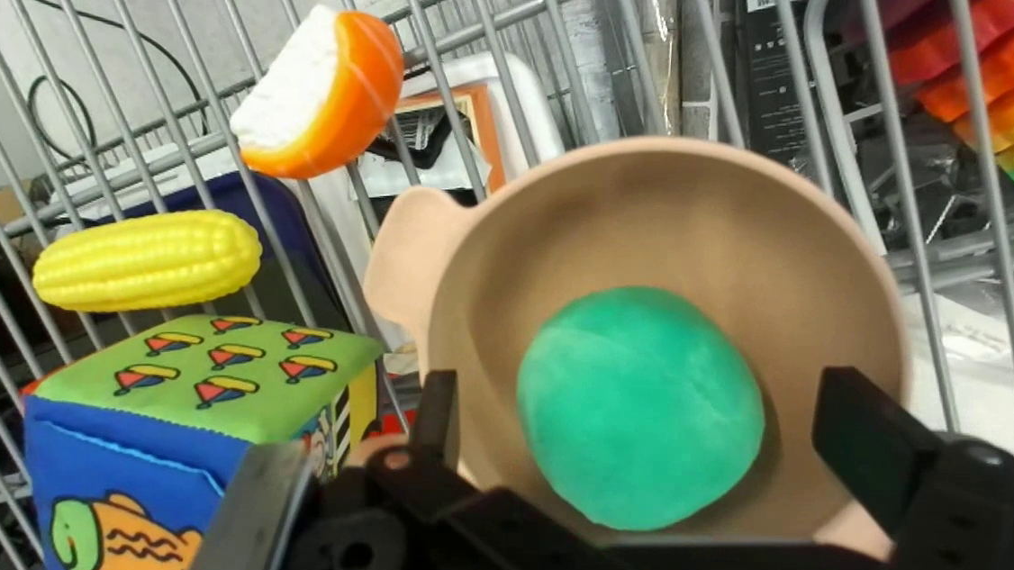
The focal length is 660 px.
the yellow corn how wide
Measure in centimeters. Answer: 3.0
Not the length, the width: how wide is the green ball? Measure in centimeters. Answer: 6.0
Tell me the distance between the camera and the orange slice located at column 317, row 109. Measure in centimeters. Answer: 18.6
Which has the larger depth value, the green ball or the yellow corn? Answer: yellow corn
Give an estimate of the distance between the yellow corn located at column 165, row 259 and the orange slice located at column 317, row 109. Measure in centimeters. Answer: 7.5
